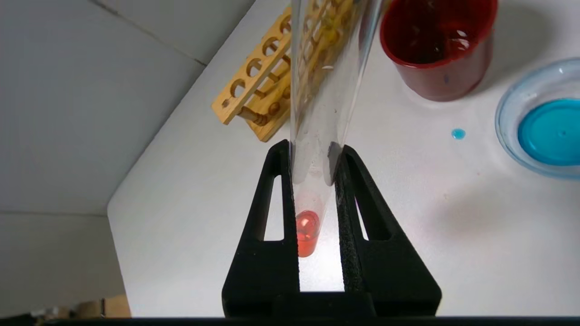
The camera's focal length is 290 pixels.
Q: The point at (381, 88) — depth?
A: Around 332 millimetres.
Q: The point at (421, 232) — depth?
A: Around 279 millimetres.
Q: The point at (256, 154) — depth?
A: Around 419 millimetres.
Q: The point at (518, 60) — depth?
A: Around 267 millimetres.
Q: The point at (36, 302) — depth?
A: Around 732 millimetres.
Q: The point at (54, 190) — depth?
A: Around 547 millimetres.
